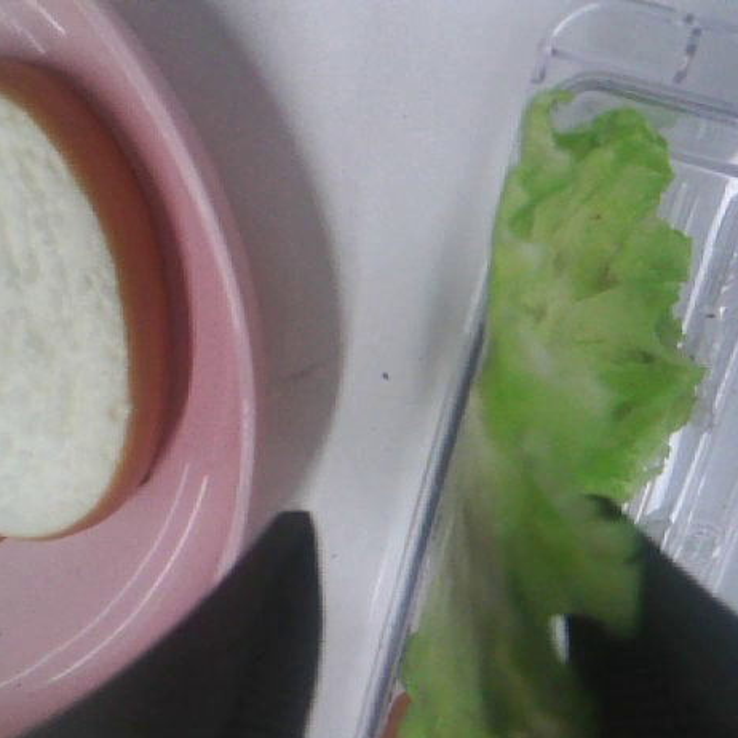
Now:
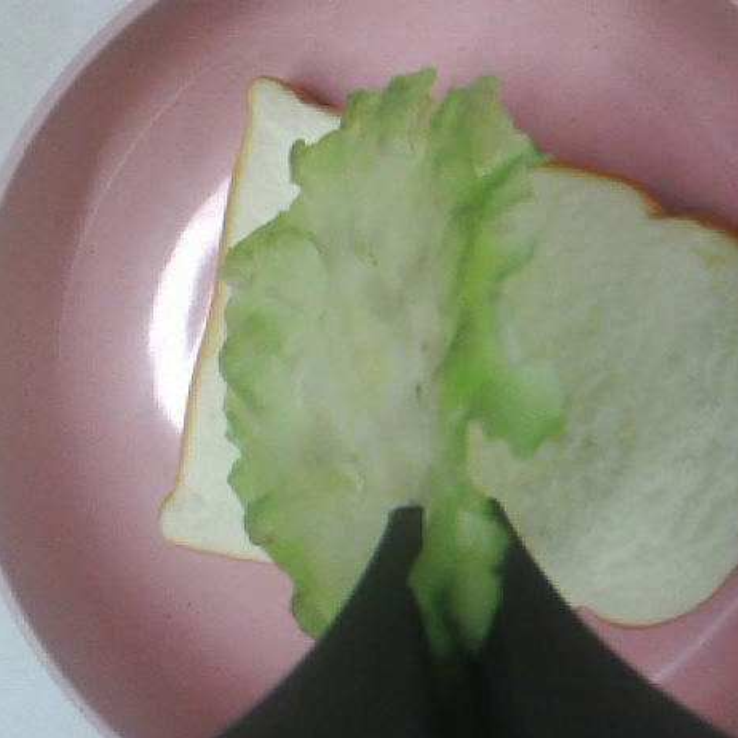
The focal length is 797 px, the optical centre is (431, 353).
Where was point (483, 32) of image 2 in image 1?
out of view
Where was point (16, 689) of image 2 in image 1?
out of view
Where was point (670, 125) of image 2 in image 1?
out of view
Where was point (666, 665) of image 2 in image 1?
[158, 559]
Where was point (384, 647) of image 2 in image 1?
on the gripper
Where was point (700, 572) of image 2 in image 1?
[90, 464]
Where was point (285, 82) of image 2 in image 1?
out of view
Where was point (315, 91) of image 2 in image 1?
out of view
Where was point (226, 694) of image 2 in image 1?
out of view
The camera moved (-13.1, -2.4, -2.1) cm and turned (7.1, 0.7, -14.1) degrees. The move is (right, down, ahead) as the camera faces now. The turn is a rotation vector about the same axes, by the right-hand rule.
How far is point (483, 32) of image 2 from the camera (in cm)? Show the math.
Match in image 1: out of view, so can't triangulate
Depth by eye ≈ 17.7 cm
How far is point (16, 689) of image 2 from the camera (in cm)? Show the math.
Match in image 1: out of view, so can't triangulate
Depth by eye ≈ 21.8 cm
